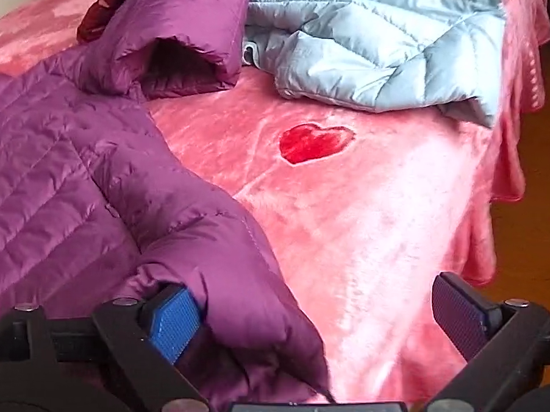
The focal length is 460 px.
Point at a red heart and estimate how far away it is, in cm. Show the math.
Location: (303, 142)
Endpoints: (280, 148), (352, 131)
Size in the image = √((352 - 280)² + (148 - 131)²) = 74 px
Real size ≈ 6.5 cm
Depth = focal length · real size / size in the image = 460 · 6.5 / 74 = 40.4 cm
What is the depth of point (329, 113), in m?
0.42
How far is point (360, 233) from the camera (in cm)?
32.0
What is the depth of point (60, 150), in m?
0.39
